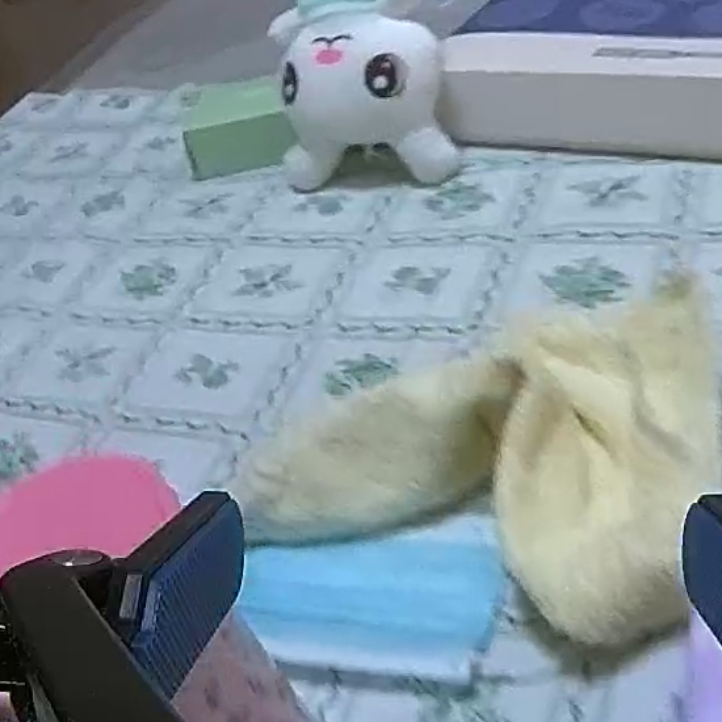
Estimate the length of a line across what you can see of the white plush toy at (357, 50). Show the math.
True size: about 10.5 cm
Endpoints: (285, 60), (438, 41)
Size in pixels = sqrt((438 - 285)^2 + (60 - 41)^2) = 154 px
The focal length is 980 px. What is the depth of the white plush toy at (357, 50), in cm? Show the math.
Distance from the camera = focal length * true size / size in pixels = 980 * 10.5 / 154 = 66.8 cm
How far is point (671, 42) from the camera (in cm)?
62.9
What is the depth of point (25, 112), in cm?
91.3
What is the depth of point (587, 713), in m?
0.334
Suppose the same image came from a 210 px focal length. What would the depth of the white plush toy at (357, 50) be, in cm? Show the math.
Distance from the camera = focal length * true size / size in pixels = 210 * 10.5 / 154 = 14.3 cm
